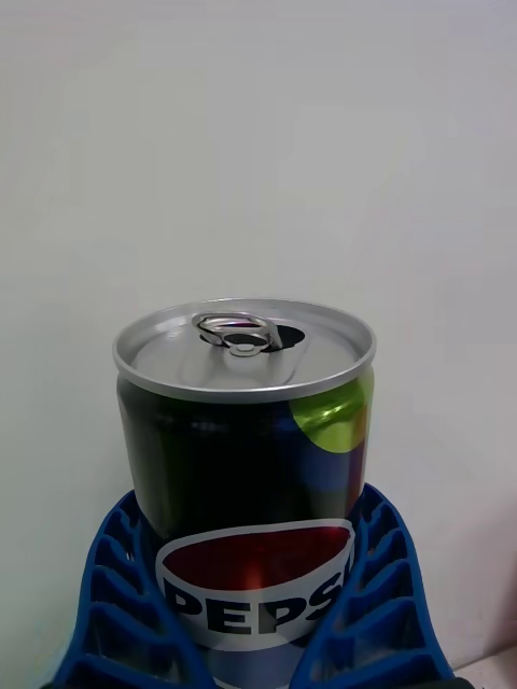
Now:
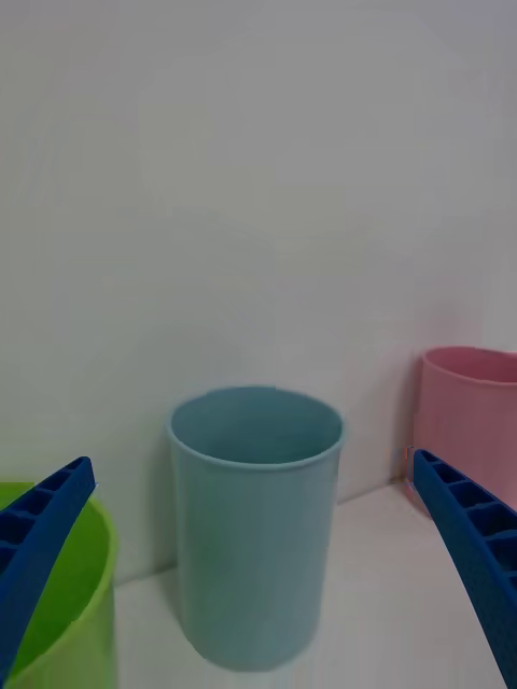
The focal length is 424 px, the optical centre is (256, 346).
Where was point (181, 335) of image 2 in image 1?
[108, 468]
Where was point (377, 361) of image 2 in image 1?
[494, 486]
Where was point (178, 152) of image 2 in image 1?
[92, 63]
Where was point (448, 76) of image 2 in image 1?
out of view
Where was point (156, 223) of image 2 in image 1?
[39, 238]
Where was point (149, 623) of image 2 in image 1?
out of view
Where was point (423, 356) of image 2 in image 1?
out of view
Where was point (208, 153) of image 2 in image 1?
[174, 71]
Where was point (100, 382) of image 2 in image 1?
out of view
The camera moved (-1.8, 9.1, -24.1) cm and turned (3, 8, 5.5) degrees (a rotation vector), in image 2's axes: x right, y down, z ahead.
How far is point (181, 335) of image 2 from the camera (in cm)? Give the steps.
Same point in image 1: (108, 468)
Lens distortion: small
Corrected for the turn = (108, 468) rotated by (-3, -8, -5.5) degrees = (49, 518)
Disparity in y = 518 - 335 = 183 px
Pixels from centre = 518 - 346 = 172 px
Depth = (focal length * move down - pixels from centre * move ahead) / disparity = (424 * 9.1 - 172 * (-24.1)) / 183 = (3858.4 - (-4145.2)) / 183 = 8003.6 / 183 = 43.7 cm
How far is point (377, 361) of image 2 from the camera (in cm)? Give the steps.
Same point in image 1: (494, 486)
Lens distortion: small
Corrected for the turn = (494, 486) rotated by (-3, -8, -5.5) degrees = (437, 481)
Disparity in y = 481 - 361 = 120 px
Pixels from centre = 481 - 346 = 135 px
Depth = (focal length * move down - pixels from centre * move ahead) / disparity = (424 * 9.1 - 135 * (-24.1)) / 120 = (3858.4 - (-3253.5)) / 120 = 7111.9 / 120 = 59.3 cm
